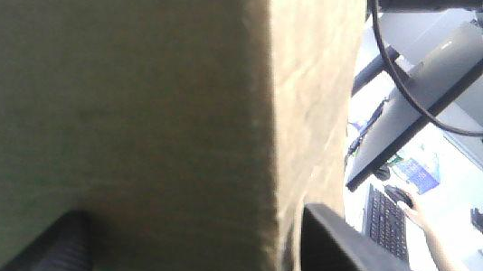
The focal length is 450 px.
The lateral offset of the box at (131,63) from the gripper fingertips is 1.4 centimeters to the left.
